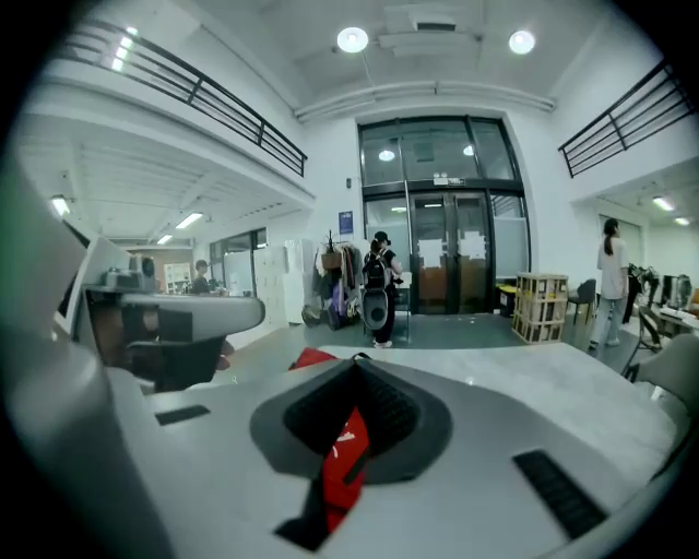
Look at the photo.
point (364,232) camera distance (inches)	127.3
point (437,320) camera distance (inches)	110.1
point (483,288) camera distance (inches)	109.6
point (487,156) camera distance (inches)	97.5
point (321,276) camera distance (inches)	111.9
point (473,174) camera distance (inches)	103.6
